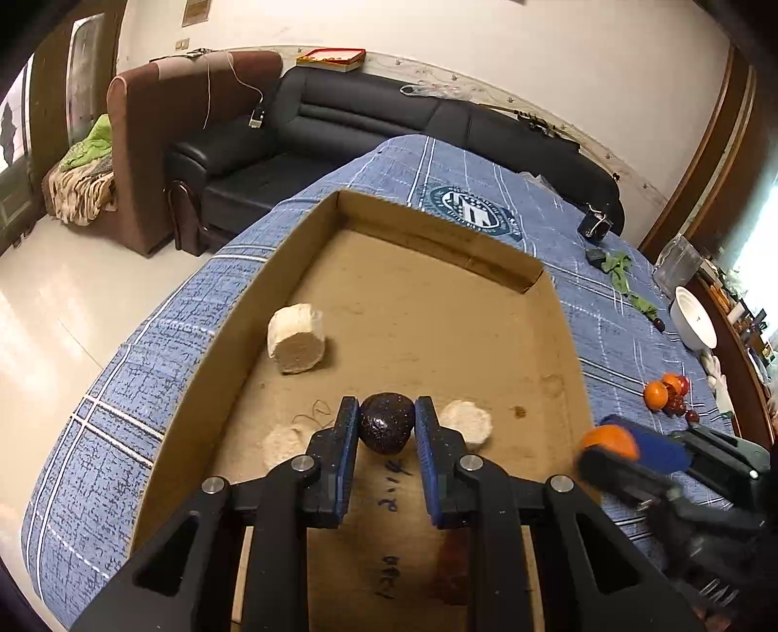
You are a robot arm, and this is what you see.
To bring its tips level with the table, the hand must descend 0.024 m.
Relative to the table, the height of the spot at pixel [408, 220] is 0.024 m.
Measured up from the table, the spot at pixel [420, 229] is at 0.019 m.
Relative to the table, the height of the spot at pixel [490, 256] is 0.020 m.
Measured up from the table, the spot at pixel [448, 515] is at 0.070 m.
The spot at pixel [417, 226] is 0.021 m above the table.
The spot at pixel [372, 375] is 0.000 m above the table.
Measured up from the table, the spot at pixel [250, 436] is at 0.000 m.
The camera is 0.143 m above the table.
